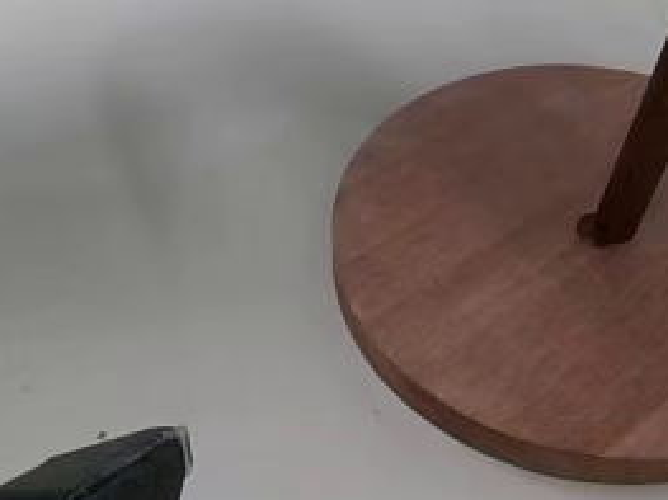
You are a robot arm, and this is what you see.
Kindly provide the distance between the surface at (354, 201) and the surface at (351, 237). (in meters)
About 0.013 meters apart.

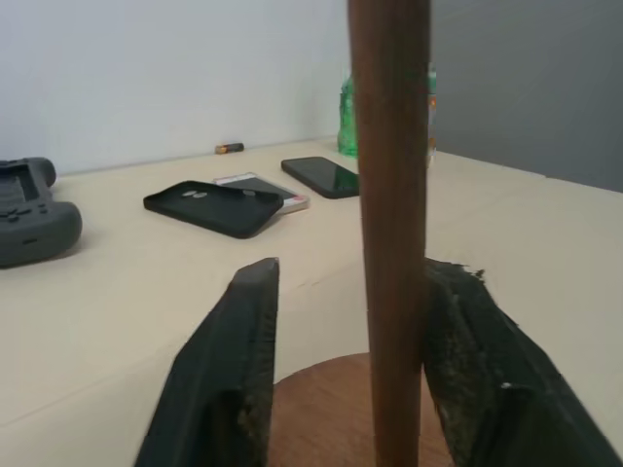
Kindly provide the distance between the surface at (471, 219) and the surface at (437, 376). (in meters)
About 0.374 meters apart.

